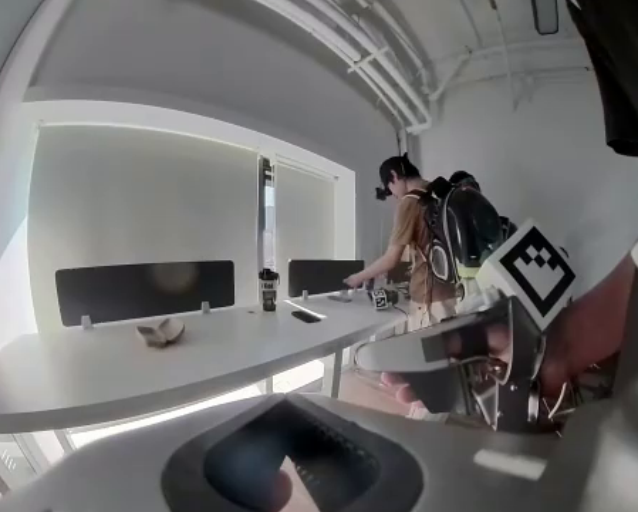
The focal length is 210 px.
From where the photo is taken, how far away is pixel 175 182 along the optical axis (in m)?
0.993

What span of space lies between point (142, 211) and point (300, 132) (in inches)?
45.84

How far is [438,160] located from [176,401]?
360.1 cm

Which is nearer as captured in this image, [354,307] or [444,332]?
[444,332]

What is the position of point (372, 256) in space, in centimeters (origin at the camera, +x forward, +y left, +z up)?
(214.6, -53.7, 0.0)

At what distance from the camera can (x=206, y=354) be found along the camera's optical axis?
0.504 metres

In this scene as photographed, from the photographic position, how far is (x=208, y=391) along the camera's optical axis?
39.1 centimetres

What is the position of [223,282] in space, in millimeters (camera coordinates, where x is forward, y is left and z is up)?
(979, 465, -121)

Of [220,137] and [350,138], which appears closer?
[220,137]

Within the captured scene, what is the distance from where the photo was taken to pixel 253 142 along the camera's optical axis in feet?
4.353

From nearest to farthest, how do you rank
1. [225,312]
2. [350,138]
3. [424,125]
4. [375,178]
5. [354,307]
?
1. [225,312]
2. [354,307]
3. [350,138]
4. [375,178]
5. [424,125]

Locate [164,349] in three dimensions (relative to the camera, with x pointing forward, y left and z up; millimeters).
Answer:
(493, 455, -264)

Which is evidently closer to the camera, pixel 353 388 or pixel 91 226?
pixel 91 226

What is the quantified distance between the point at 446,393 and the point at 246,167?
4.858 ft

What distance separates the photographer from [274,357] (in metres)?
0.535

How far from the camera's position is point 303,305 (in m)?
1.160

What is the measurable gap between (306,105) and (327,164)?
49.2 cm

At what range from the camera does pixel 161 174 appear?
0.935m

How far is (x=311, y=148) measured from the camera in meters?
1.554

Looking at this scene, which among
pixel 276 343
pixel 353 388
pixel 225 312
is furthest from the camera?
pixel 353 388

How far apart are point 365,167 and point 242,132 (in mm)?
1306

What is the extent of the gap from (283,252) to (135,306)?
102.2 cm

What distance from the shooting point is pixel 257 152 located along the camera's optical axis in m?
1.393
